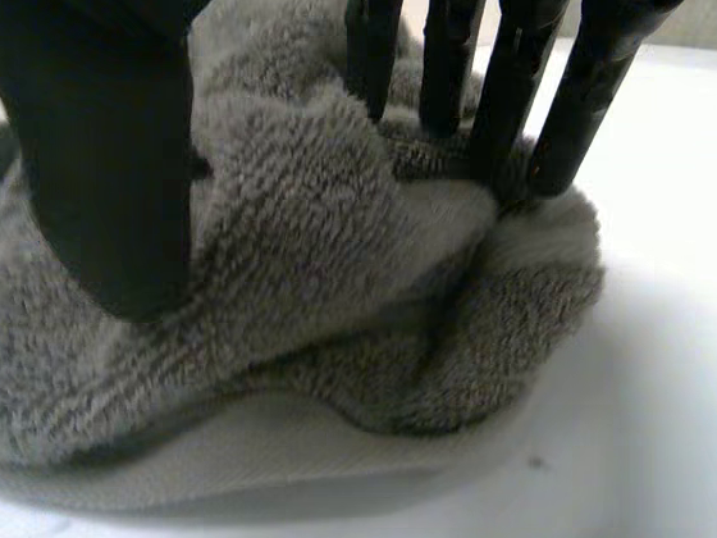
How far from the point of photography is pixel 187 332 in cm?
11.1

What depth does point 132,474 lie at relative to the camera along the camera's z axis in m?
0.134

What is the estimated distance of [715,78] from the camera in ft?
1.594

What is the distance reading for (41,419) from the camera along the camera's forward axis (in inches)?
4.79

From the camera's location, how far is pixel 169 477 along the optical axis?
13.2 centimetres
